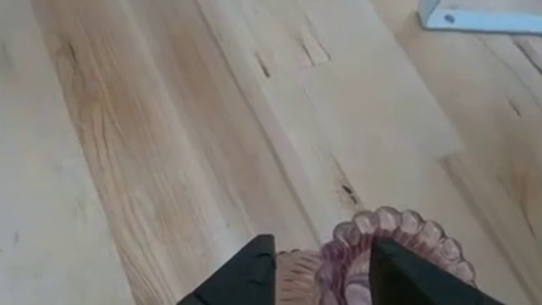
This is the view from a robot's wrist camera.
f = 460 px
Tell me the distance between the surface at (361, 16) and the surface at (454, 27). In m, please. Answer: 0.049 m
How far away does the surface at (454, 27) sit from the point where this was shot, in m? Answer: 0.238 m
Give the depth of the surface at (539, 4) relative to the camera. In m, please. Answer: 0.261 m
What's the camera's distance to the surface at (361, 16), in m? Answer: 0.231 m
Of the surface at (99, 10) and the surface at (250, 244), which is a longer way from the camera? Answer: the surface at (99, 10)
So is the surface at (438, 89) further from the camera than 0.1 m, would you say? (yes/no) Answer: yes
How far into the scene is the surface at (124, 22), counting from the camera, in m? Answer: 0.202 m
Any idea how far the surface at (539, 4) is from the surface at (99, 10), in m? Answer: 0.233 m
